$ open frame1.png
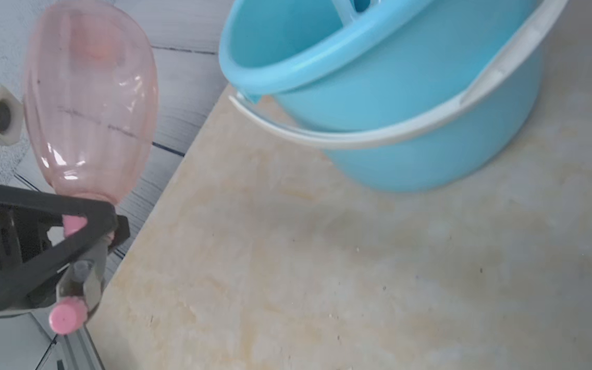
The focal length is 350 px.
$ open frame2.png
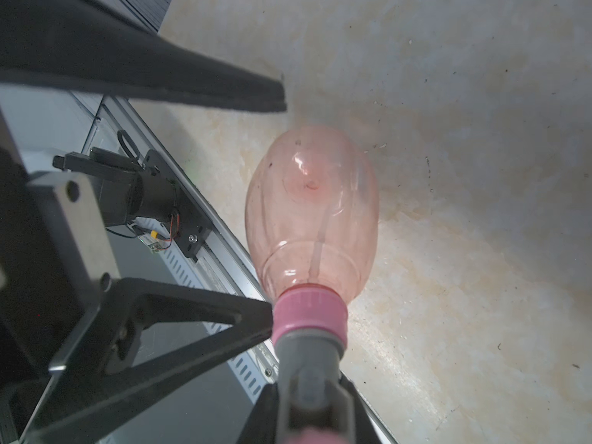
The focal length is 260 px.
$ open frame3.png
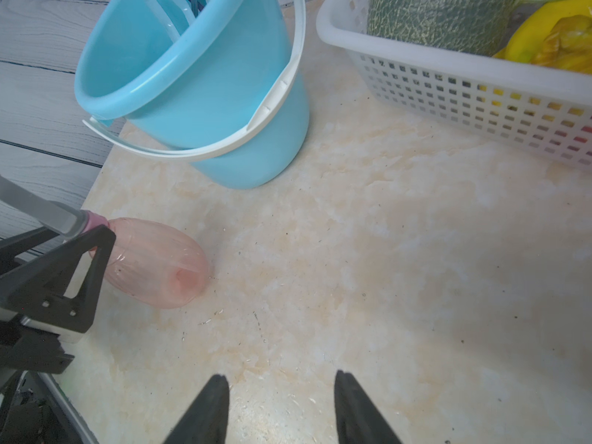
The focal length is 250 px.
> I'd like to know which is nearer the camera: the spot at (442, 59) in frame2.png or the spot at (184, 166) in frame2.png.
From the camera's viewpoint, the closer of the spot at (442, 59) in frame2.png and the spot at (184, 166) in frame2.png is the spot at (442, 59) in frame2.png.
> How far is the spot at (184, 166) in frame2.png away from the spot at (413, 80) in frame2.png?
The distance separating the spot at (184, 166) in frame2.png and the spot at (413, 80) in frame2.png is roughly 34.3 cm.
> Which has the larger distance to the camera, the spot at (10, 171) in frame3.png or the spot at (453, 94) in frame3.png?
Depth comparison of the spot at (10, 171) in frame3.png and the spot at (453, 94) in frame3.png: the farther is the spot at (10, 171) in frame3.png.
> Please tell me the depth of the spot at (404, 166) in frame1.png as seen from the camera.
The photo places the spot at (404, 166) in frame1.png at a depth of 28.6 cm.
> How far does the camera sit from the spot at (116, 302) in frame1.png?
The spot at (116, 302) in frame1.png has a depth from the camera of 50.7 cm.
